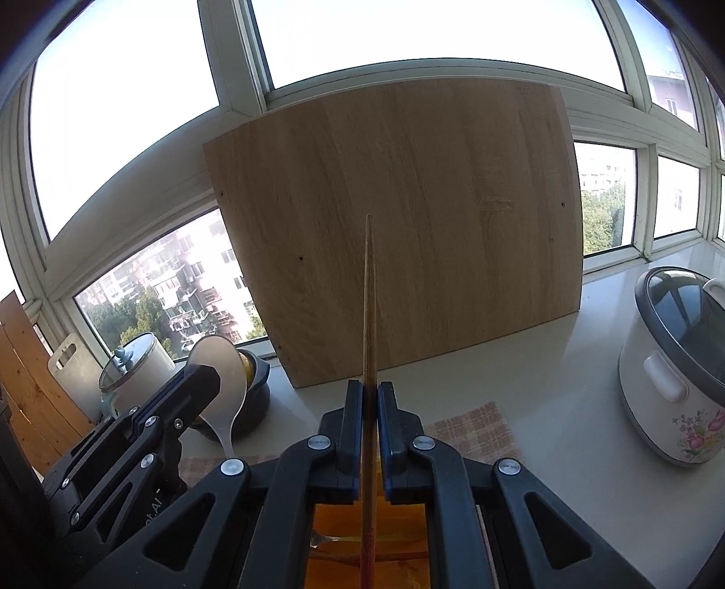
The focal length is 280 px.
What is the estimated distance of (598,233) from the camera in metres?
0.49

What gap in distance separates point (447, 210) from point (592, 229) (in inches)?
18.73

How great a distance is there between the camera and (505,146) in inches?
11.89

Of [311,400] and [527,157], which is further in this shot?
[311,400]

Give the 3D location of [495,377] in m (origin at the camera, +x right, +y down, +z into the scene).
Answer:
(0.192, 0.092, 0.371)

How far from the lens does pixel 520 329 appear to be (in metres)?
0.43

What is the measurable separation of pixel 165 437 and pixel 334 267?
1.019ft

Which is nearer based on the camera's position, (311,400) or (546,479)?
(546,479)

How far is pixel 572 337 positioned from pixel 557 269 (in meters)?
0.12

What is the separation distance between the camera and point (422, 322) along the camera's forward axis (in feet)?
1.35

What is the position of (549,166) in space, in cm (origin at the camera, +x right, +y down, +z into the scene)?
(28.2, -22.6, 31.1)

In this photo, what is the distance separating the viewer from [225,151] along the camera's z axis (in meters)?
0.29

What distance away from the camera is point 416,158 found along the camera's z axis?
311 mm

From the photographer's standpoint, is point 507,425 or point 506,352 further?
point 506,352

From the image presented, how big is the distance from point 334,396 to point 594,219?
704mm

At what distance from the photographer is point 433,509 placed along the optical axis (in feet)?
0.19

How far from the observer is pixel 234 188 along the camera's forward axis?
316mm

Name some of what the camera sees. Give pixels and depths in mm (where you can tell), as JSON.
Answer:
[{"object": "thin wooden chopstick", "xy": [369, 295]}, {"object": "windowsill counter", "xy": [521, 363], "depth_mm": 375}]
